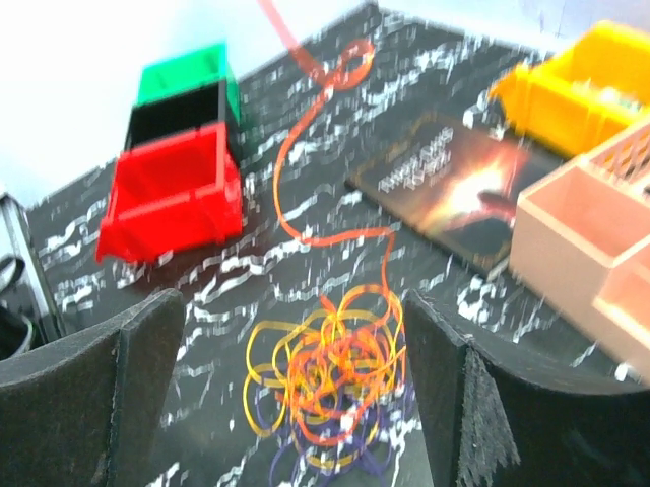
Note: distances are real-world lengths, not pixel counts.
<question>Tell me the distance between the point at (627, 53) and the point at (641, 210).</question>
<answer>9.9 inches.</answer>
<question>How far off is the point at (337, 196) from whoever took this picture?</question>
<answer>20.5 inches.</answer>
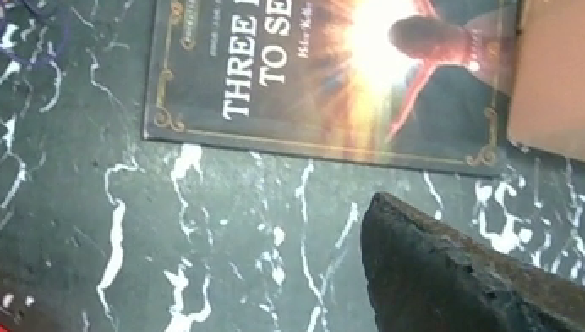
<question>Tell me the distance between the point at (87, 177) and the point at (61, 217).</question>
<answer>1.0 inches.</answer>
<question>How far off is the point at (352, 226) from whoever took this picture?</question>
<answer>17.2 inches.</answer>
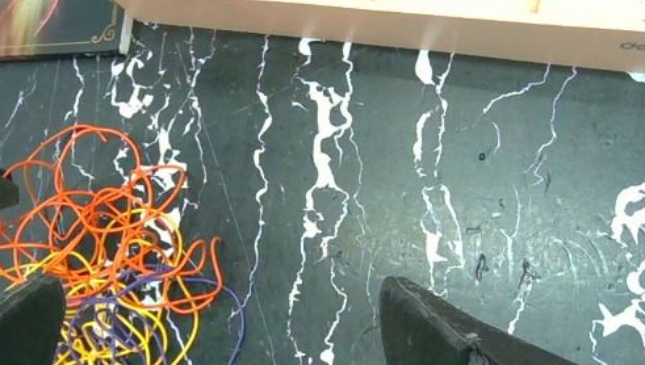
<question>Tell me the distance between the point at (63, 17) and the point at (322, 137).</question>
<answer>7.9 inches.</answer>
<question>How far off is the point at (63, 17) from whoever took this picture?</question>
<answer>14.8 inches.</answer>
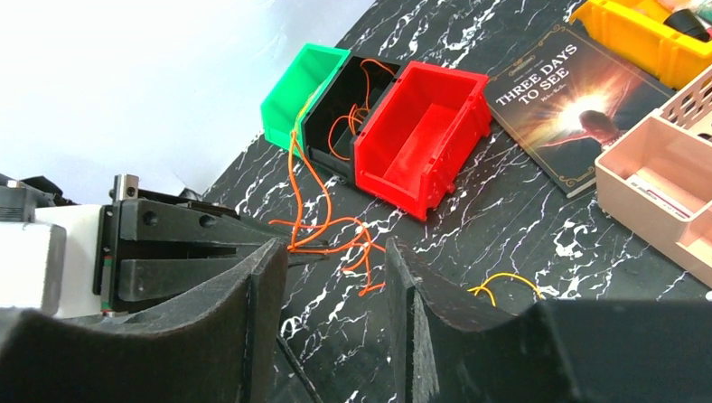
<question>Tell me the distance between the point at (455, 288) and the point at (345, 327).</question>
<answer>16.8 inches.</answer>
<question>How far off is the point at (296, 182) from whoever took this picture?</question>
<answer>26.0 inches.</answer>
